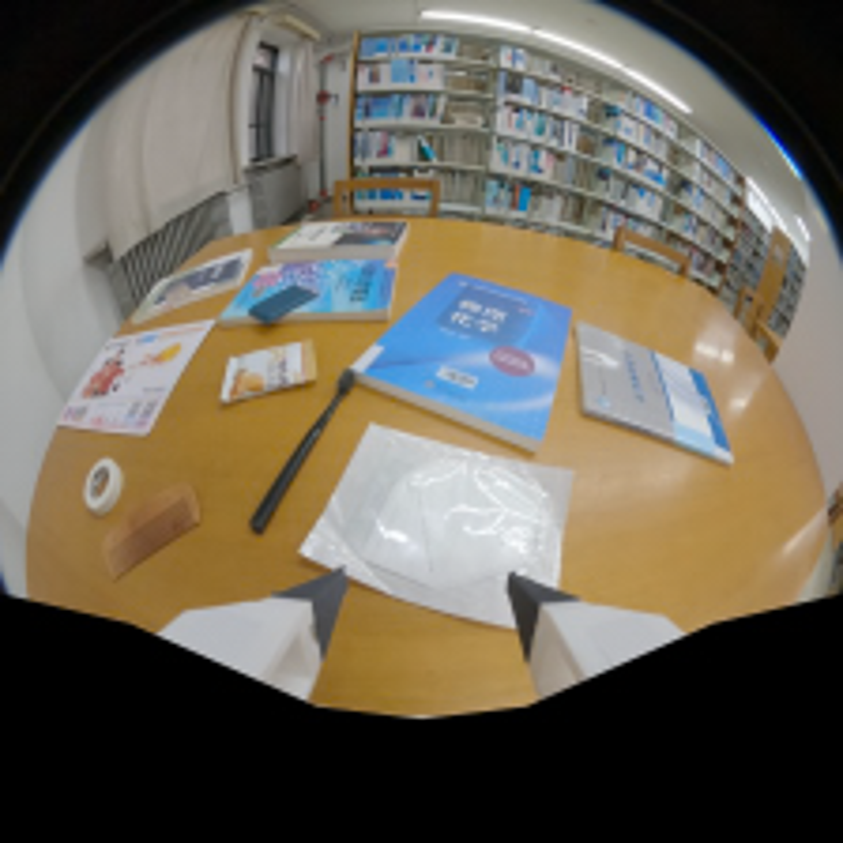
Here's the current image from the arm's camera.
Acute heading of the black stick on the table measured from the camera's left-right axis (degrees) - 72°
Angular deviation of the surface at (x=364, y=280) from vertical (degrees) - 89°
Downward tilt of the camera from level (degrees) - 50°
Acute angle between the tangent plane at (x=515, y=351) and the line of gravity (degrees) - 88°
